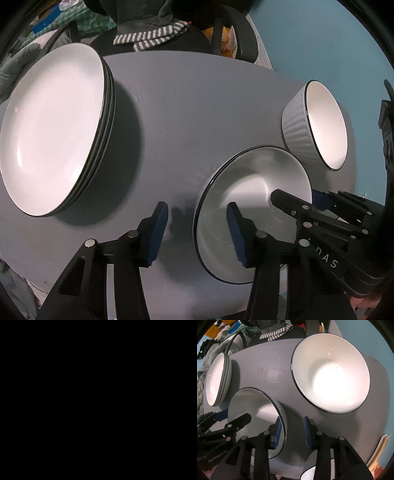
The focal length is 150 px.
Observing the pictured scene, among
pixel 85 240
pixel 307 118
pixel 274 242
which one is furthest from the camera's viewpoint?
pixel 85 240

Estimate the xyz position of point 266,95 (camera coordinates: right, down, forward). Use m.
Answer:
(0.093, -0.093, 0.167)

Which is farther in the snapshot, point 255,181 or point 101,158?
point 255,181

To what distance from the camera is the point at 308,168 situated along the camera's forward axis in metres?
0.18

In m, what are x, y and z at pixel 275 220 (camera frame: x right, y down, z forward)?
(0.084, 0.058, 0.136)

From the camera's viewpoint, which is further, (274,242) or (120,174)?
(120,174)

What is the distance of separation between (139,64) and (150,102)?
57mm

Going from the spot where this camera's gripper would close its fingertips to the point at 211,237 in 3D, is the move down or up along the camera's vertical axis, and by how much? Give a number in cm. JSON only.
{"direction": "down", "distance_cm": 3.5}

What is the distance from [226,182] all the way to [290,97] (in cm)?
16.8

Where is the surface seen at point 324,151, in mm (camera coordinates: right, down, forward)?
(179, -20, 151)

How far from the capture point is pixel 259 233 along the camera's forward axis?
0.236 feet

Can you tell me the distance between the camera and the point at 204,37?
384 millimetres

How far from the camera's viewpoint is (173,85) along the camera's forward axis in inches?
5.77

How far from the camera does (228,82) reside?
15.8 centimetres

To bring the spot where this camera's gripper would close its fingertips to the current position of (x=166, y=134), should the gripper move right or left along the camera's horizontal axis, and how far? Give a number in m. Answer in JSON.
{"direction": "left", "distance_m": 0.029}

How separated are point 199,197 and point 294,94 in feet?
0.69

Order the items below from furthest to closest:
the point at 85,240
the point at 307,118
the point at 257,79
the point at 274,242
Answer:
1. the point at 257,79
2. the point at 85,240
3. the point at 307,118
4. the point at 274,242

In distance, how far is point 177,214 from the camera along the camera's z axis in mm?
146

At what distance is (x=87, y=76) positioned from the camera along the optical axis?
4.20 inches

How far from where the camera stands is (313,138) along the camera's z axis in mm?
104

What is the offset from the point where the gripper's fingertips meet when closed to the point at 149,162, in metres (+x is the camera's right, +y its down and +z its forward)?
(-0.045, -0.038, 0.011)

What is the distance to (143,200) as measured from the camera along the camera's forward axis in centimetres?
14.0

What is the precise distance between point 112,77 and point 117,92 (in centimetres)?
3.5

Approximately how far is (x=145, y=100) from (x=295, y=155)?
7.08 inches

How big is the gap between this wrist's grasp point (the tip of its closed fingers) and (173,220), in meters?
0.03

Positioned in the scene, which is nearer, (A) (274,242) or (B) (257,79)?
(A) (274,242)

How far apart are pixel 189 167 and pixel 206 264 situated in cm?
9.1
